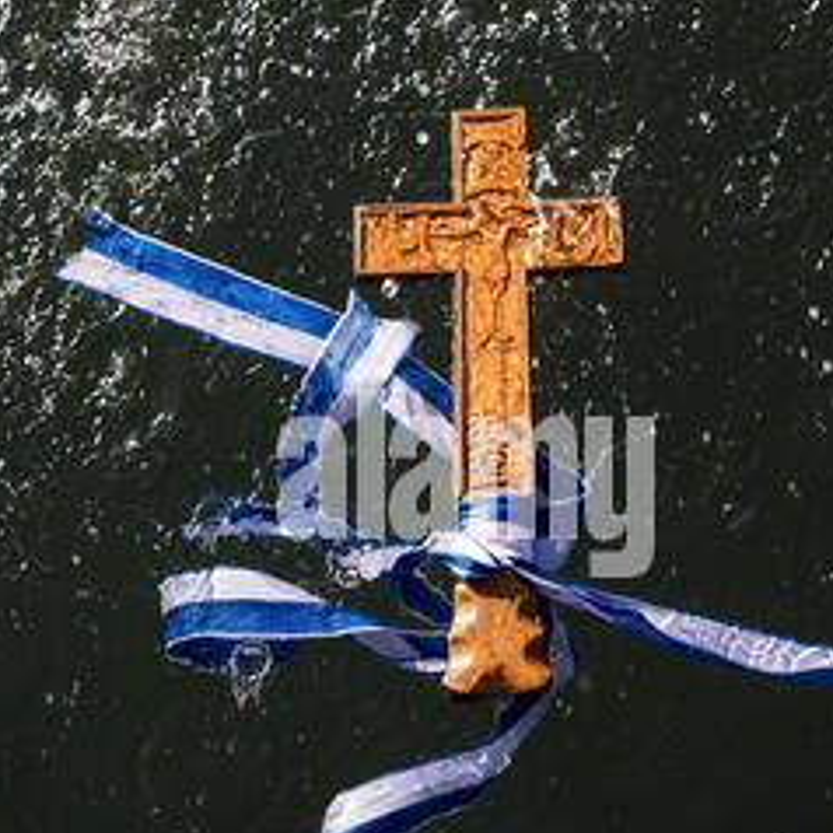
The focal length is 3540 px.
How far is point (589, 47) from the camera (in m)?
1.871
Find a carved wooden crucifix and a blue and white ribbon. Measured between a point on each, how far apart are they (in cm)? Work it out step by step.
Carved wooden crucifix: pixel (491, 355), depth ≈ 166.2 cm
Blue and white ribbon: pixel (467, 547), depth ≈ 162.7 cm
Difference across the image ≈ 9.1 cm
Depth difference = 166.2 - 162.7 = 3.5 cm
Total distance = √(difference across the image² + depth difference²) = √(9.1² + 3.5²) = 9.7 cm
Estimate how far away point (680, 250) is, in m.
1.858
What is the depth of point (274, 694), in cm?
183.4
